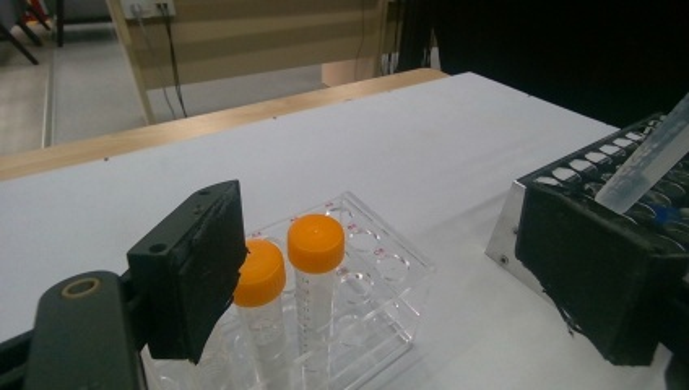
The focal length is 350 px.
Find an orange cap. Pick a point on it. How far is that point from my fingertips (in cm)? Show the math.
Where the fingertips would meet: pixel (375, 201), depth ≈ 11.2 cm
Orange cap: pixel (317, 233), depth ≈ 12.7 cm
Forward = object depth − fingertip depth = 12.7 − 11.2 = 1.5 cm
Right of the fingertips ≈ -1.9 cm
Down from the fingertips ≈ 1.2 cm
Distance = √(forward² + right² + down²) = √(1.5² + (-1.9)² + 1.2²) = 2.7 cm
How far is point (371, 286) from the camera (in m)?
0.174
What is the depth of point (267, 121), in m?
0.461
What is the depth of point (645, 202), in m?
0.231
